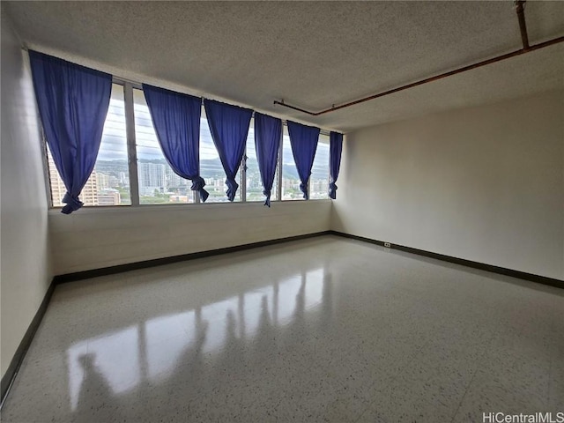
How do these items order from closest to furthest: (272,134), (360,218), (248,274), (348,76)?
1. (348,76)
2. (248,274)
3. (272,134)
4. (360,218)

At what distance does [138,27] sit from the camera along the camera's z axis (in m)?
1.95

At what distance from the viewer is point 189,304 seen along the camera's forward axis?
7.95ft

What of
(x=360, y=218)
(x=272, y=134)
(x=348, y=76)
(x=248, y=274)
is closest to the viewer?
(x=348, y=76)

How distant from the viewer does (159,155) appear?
3.32 m

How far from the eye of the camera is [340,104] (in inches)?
144

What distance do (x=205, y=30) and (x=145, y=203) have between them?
7.60 ft

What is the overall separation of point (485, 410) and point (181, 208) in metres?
3.70

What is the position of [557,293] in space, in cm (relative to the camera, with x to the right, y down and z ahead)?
(338, 100, 288)

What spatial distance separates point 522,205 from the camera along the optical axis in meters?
3.25

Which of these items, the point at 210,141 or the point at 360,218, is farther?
the point at 360,218

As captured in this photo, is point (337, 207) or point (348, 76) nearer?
point (348, 76)

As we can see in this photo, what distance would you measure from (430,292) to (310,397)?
7.09 ft

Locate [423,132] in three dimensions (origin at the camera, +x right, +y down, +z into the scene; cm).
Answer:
(250, -139, 415)

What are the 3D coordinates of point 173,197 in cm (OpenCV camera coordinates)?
(-164, -21, 354)

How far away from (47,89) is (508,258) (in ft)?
19.9

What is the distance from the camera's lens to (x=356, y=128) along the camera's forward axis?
506cm

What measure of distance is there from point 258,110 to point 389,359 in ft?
12.8

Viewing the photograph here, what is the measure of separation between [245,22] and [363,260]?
11.7 feet

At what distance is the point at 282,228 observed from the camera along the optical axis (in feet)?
16.2

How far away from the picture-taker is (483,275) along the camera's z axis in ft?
11.1

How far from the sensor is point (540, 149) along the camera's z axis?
308 cm
